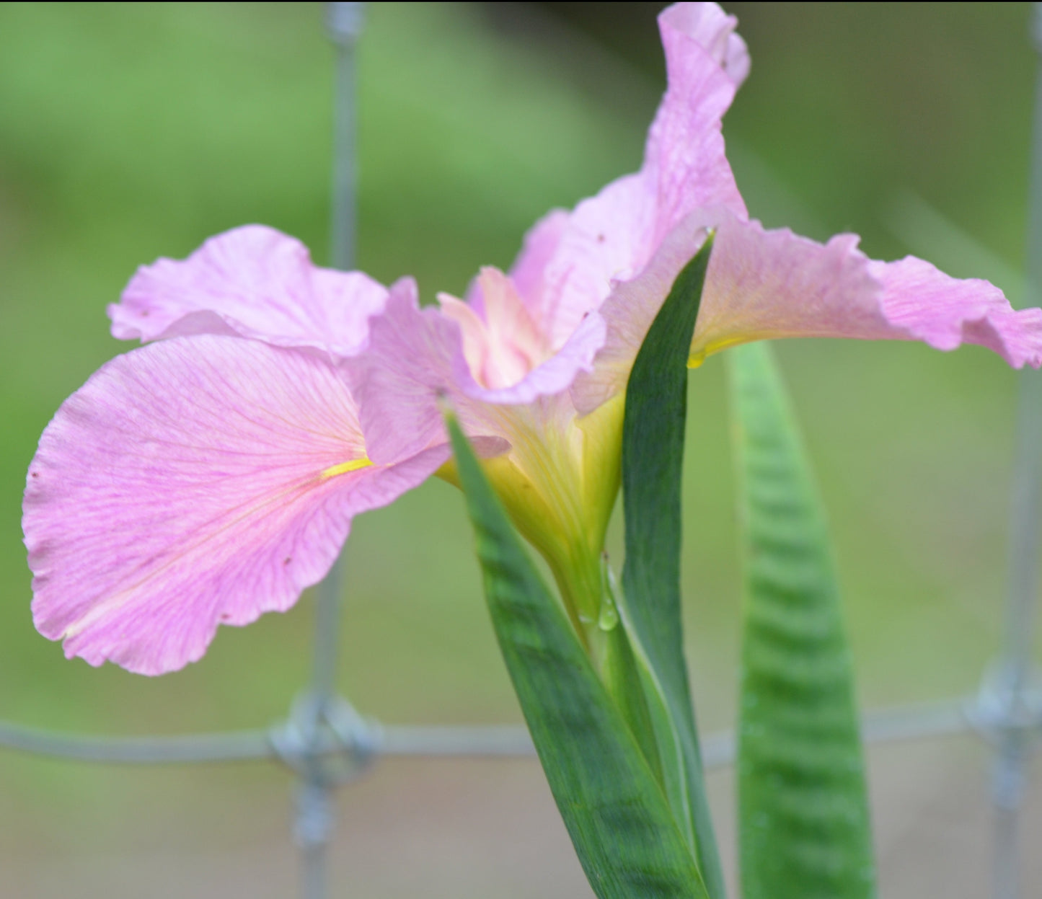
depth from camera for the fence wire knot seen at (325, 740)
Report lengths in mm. It's about 401 millimeters away.
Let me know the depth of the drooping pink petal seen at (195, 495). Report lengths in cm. Estimated at 25.3 centimeters.
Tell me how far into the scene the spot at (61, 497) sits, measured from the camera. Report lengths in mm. Maybe 249 millimeters.
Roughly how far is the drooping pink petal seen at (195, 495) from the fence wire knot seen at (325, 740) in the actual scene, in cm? Looks like 15.9 centimeters.
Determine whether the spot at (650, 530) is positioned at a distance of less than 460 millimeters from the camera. Yes
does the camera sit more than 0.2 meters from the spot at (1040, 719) Yes
